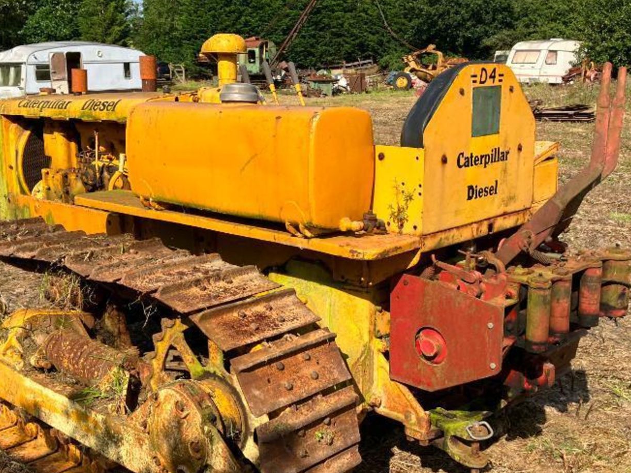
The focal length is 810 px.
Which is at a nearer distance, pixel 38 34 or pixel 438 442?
pixel 438 442

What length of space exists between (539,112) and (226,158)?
710 inches

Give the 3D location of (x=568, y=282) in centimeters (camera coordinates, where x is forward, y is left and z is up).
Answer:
(379, -117, -21)

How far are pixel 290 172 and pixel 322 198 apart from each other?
7.2 inches

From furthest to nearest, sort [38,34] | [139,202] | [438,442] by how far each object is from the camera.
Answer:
[38,34], [139,202], [438,442]

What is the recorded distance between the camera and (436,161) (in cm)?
377

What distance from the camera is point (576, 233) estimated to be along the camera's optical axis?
9402 mm

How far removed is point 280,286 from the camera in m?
3.78

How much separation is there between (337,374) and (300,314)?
0.32 metres

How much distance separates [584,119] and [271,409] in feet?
61.1

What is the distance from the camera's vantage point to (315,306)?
4245 millimetres

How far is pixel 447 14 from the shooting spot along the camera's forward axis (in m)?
42.2

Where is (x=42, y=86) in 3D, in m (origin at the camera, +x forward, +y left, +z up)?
(22.53, 7.67, 4.21)

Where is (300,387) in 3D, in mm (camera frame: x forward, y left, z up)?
(3348, 64, -628)

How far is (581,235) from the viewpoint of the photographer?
926 centimetres

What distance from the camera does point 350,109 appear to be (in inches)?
142

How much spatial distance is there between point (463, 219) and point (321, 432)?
131 cm

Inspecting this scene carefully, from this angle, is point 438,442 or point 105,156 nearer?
point 438,442

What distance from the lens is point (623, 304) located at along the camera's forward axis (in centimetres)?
412

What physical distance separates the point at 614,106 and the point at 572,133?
601 inches

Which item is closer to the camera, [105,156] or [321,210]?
[321,210]

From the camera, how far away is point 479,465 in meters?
3.88

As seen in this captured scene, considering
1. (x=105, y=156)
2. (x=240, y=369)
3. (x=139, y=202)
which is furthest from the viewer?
(x=105, y=156)
